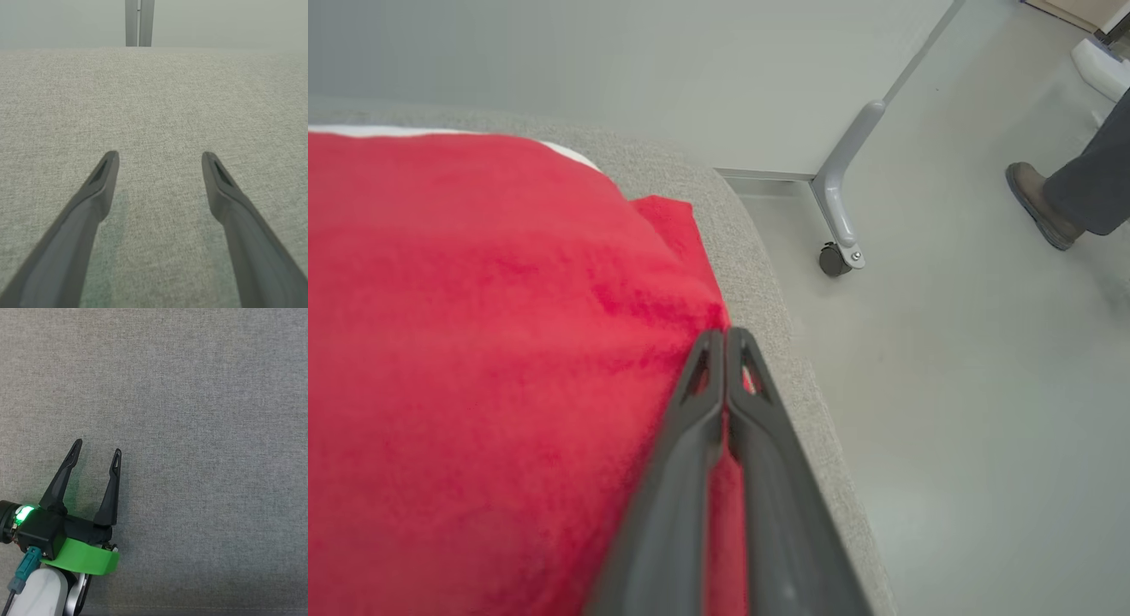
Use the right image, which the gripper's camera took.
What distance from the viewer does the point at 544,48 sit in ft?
1.55

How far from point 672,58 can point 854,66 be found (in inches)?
10.75

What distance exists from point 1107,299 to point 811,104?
98.5cm

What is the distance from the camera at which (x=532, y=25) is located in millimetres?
446

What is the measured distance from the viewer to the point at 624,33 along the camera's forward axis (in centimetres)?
48.3

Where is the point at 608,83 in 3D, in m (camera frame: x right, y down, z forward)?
(-0.141, -0.288, 0.534)

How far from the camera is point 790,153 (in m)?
0.74

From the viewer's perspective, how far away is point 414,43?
0.43m

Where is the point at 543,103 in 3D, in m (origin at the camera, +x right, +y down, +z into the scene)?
(-0.223, -0.261, 0.529)

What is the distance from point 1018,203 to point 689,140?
3.029ft

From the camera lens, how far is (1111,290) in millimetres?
1103

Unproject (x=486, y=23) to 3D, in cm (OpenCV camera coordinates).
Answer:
(-24.6, -30.1, 43.0)

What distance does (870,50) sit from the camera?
1.958ft

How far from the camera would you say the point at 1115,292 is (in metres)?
1.11

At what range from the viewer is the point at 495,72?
478mm
